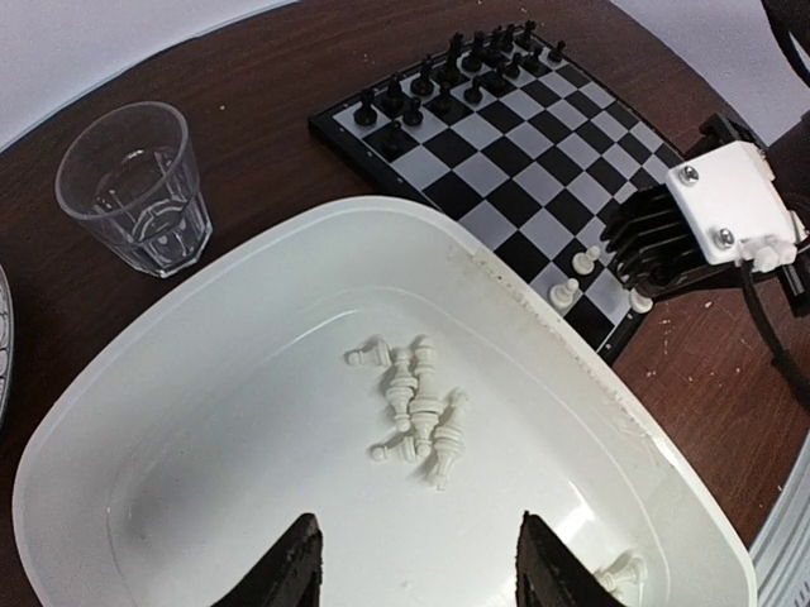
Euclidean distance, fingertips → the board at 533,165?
288 millimeters
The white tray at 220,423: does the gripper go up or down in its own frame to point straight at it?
Down
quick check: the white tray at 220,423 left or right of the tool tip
Left
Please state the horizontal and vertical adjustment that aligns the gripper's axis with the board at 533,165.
Right: 86 millimeters, up: 66 millimeters
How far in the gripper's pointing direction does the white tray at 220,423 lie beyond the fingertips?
115 millimeters
